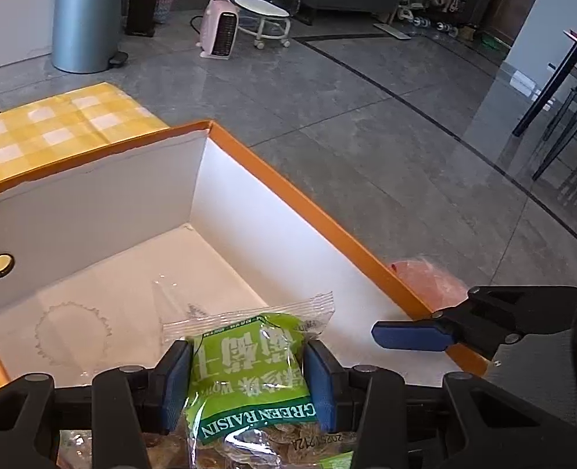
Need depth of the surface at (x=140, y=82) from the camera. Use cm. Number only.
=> 137.6
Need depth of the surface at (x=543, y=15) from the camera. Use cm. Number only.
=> 313.3
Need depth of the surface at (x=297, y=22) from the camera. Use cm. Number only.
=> 243.7
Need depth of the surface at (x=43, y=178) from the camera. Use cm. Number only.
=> 23.4
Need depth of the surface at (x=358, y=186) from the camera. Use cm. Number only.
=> 133.9
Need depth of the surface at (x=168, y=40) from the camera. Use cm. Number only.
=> 169.4
